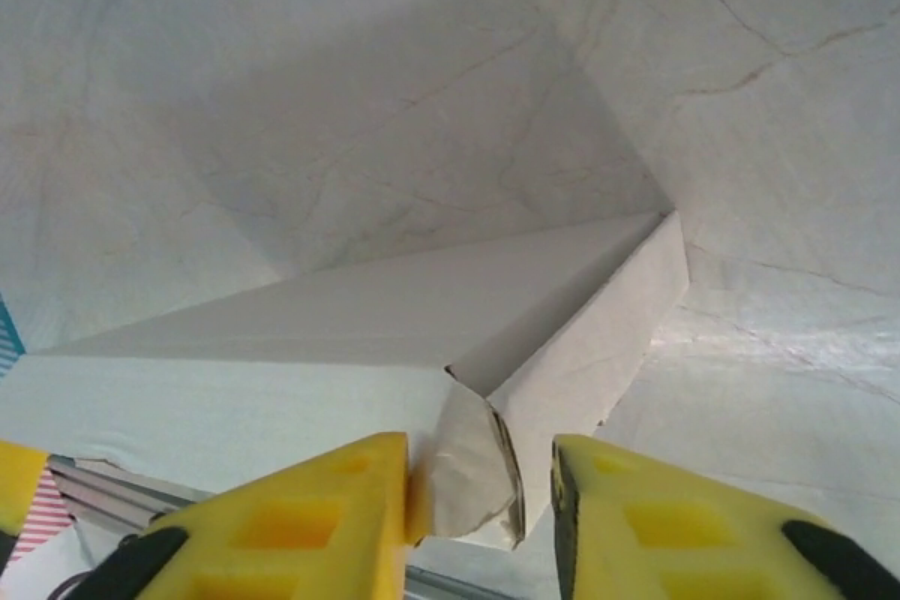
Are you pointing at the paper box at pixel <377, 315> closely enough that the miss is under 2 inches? yes
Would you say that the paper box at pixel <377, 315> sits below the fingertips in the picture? no
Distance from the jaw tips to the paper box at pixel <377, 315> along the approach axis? 2.2 inches
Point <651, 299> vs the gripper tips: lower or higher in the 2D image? higher
